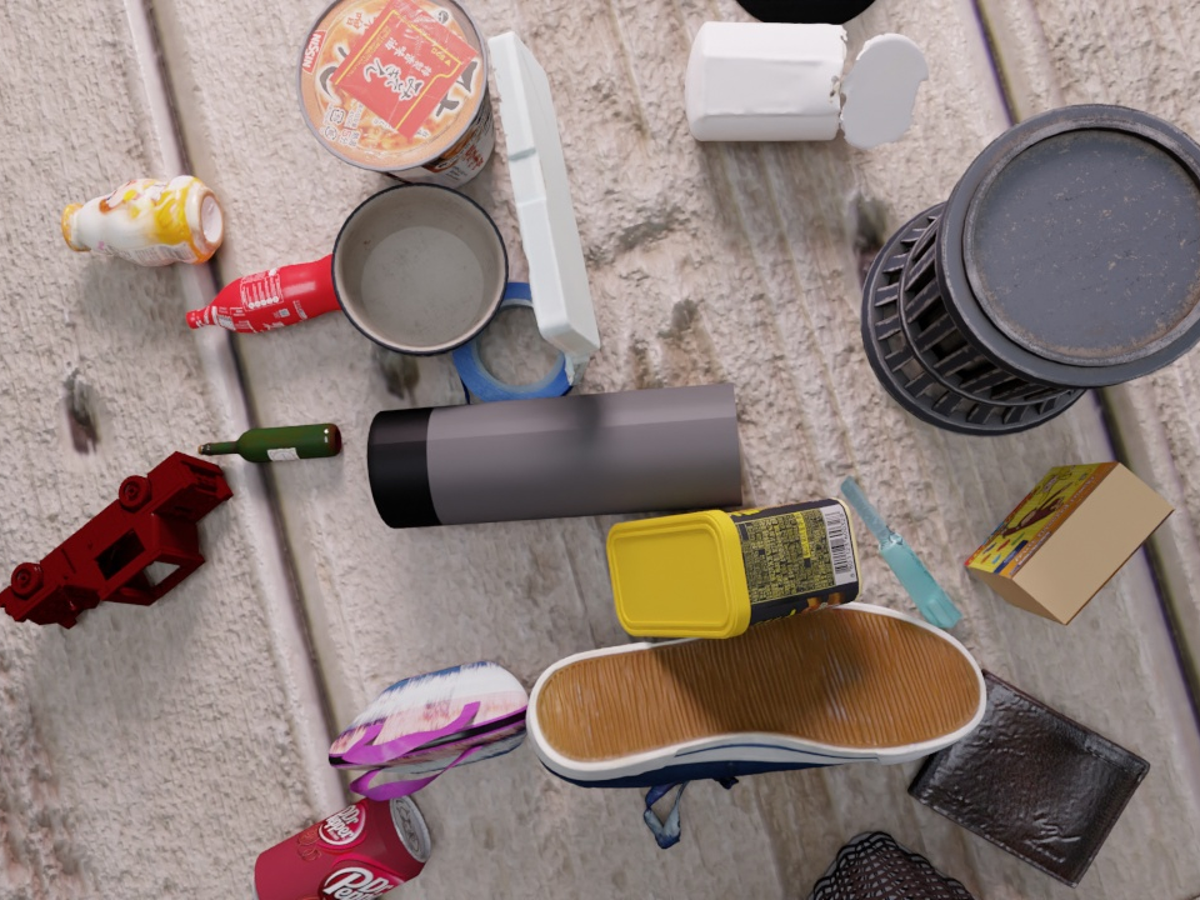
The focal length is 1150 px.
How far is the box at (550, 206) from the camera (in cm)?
73.8
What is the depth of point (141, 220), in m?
0.799
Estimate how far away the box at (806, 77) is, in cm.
75.5
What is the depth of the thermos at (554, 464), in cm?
77.2
